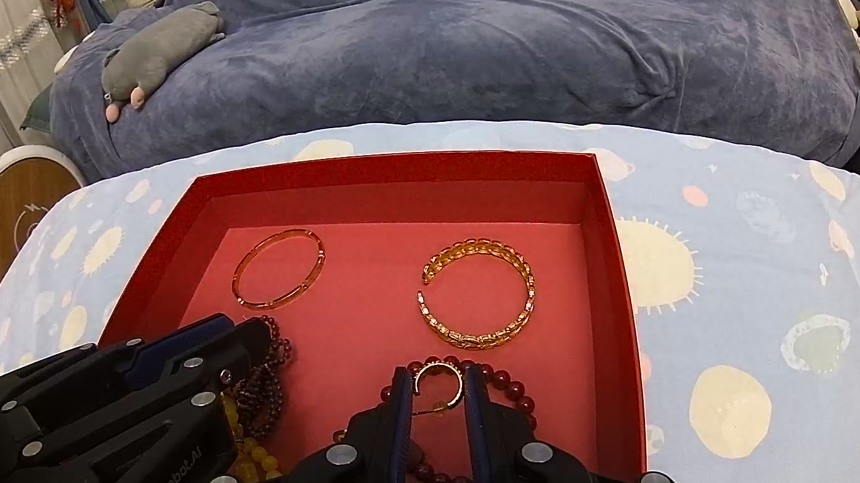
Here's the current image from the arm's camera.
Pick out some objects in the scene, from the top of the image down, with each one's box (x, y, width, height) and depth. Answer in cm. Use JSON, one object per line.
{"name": "gray plush toy", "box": [101, 1, 124, 122], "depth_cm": 84.7}
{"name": "gold bracelet", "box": [417, 239, 118, 110], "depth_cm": 20.2}
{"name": "dark red bead bracelet", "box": [380, 355, 157, 76], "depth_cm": 15.3}

